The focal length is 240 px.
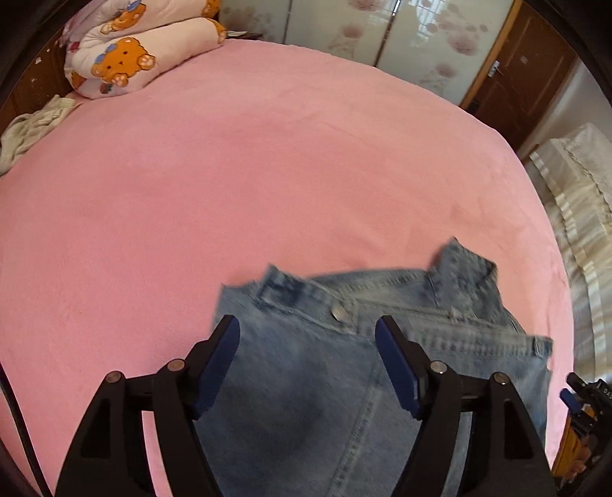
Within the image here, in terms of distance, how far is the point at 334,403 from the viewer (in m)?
0.195

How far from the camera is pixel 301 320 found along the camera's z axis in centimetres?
23.1

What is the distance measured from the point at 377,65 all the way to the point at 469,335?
1.730 meters

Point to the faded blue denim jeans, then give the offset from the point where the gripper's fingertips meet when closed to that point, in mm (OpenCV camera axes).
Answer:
(344, 367), offset (40, 75, 84)

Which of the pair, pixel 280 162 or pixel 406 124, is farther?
pixel 406 124

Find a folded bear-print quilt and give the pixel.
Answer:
(126, 50)

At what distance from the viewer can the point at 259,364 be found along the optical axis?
0.667 ft

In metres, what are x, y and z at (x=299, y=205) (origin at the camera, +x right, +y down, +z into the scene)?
(-0.007, -0.069, 0.315)

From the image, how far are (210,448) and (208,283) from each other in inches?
6.88

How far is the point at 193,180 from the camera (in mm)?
310

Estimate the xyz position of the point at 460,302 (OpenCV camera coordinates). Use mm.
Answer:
(212, 62, 268)

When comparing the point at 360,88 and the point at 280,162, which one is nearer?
the point at 280,162

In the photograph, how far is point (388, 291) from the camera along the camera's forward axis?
0.873 feet

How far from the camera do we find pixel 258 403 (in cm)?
18.5

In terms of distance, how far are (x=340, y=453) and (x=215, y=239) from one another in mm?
274

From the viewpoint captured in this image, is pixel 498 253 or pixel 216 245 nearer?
pixel 216 245

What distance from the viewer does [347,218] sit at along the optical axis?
31.8 cm

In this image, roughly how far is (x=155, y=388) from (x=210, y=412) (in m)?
0.160

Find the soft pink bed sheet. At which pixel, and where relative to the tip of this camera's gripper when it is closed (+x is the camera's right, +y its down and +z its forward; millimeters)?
[268,172], offset (-55, -163, 209)

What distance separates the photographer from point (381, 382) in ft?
0.692
